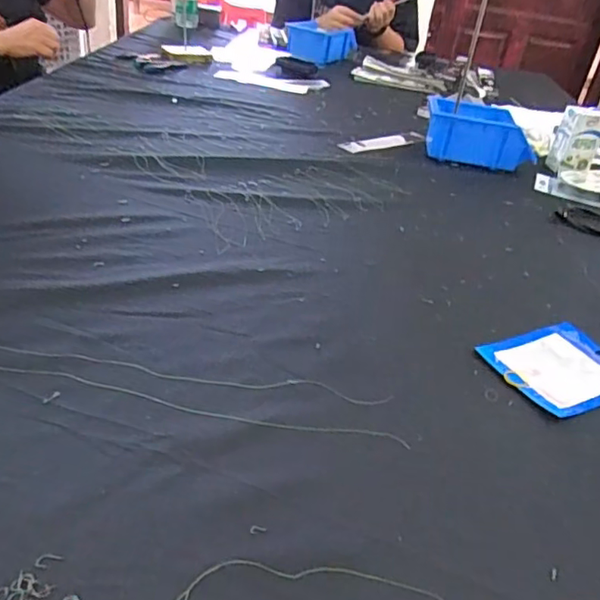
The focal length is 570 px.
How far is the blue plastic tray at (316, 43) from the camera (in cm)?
148.2
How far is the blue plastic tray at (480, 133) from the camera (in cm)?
97.0
